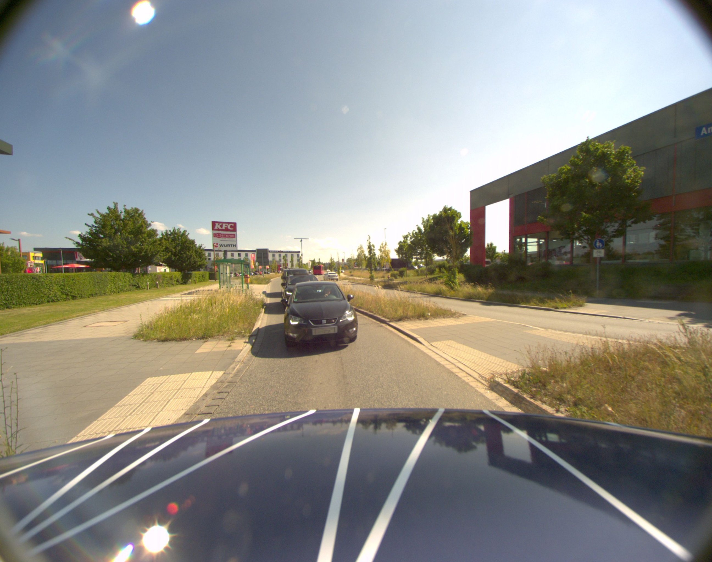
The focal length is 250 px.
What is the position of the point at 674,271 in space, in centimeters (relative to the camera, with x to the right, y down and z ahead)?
(1962, -76, 1546)

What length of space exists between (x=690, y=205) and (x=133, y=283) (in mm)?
38626

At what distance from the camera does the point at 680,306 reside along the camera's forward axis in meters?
10.3

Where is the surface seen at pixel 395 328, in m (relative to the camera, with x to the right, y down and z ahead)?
(1.15, 1.33, 7.42)

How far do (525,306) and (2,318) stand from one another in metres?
20.6

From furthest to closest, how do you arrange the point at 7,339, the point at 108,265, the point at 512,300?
the point at 108,265, the point at 512,300, the point at 7,339

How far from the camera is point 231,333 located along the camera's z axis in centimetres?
706

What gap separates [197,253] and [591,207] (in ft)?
117

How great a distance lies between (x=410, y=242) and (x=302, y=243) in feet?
63.5

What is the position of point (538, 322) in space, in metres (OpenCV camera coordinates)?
(6.08, 1.28, 8.40)

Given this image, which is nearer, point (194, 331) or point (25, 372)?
point (25, 372)

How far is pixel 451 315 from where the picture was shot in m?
8.88

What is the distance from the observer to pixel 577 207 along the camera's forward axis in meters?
15.2

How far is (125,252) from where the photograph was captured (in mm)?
17844

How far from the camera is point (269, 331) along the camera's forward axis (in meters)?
8.03

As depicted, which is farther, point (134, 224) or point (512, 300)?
point (134, 224)

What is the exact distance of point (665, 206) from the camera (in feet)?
56.4

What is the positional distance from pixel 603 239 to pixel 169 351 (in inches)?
859

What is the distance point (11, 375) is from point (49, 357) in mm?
998

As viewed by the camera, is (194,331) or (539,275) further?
(539,275)

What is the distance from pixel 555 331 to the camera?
6.89 m

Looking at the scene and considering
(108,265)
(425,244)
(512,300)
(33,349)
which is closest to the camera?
(33,349)

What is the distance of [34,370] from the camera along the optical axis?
462 cm
